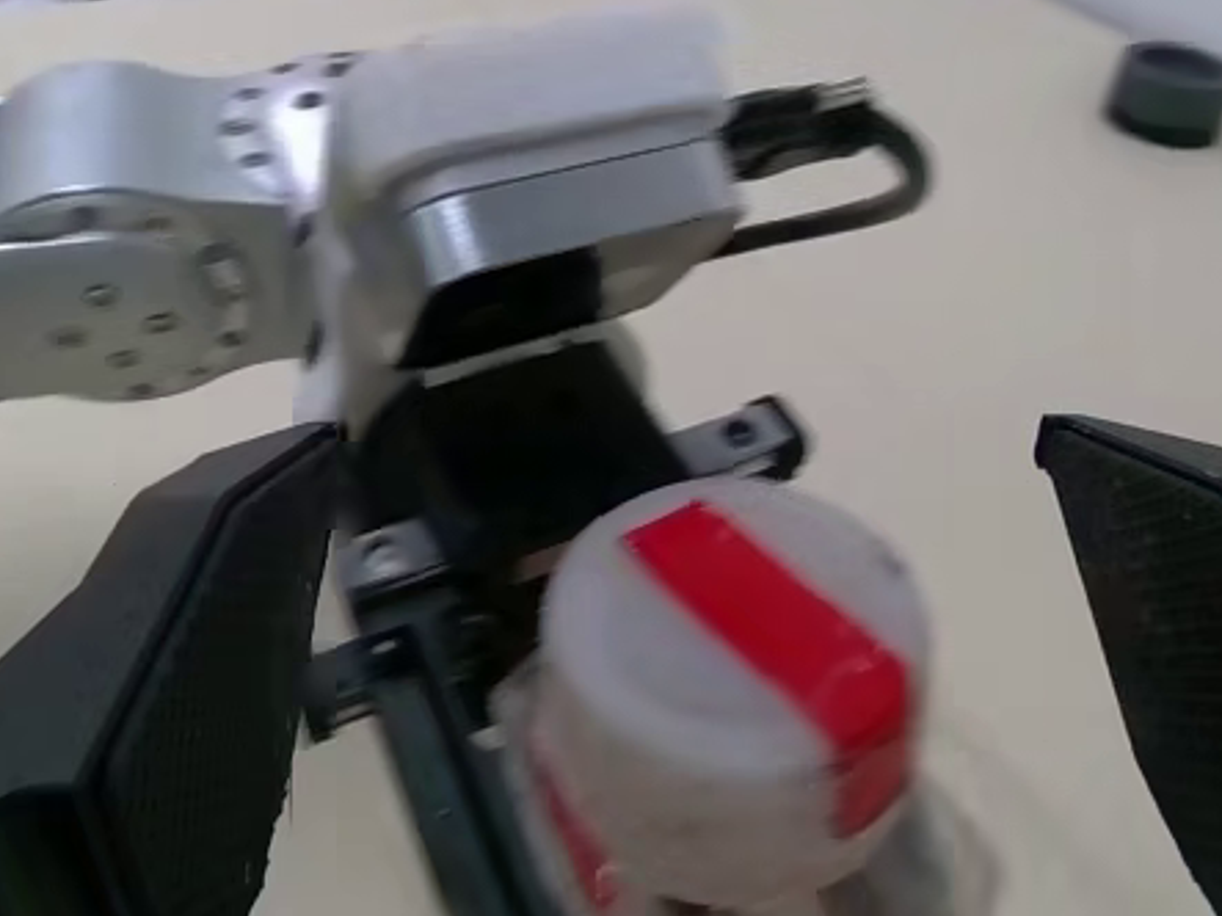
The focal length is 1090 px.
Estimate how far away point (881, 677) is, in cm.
10.4
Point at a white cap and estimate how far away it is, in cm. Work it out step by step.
Location: (732, 630)
Endpoints: (700, 904), (756, 483)
Apparent size = √((756 - 700)² + (904 - 483)²) = 425 px
Actual size ≈ 4.4 cm
Distance from the camera = focal length · actual size / apparent size = 1090 · 4.4 / 425 = 11.3 cm
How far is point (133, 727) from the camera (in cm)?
6.1
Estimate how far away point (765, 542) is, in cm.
11.5
